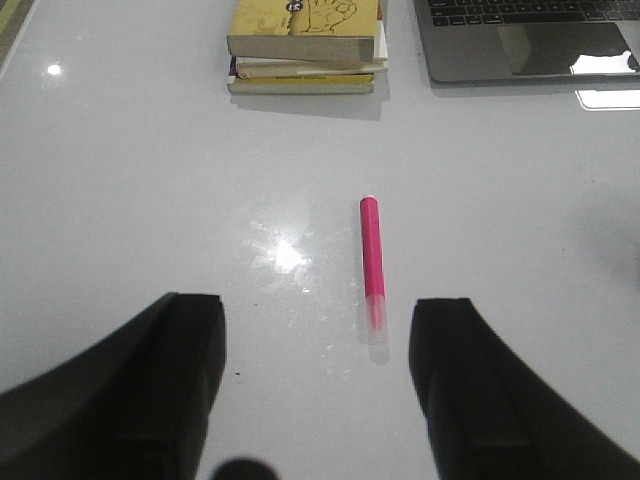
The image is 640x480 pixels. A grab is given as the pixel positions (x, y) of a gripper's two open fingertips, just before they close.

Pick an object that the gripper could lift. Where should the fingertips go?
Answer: [[349, 251], [393, 250]]

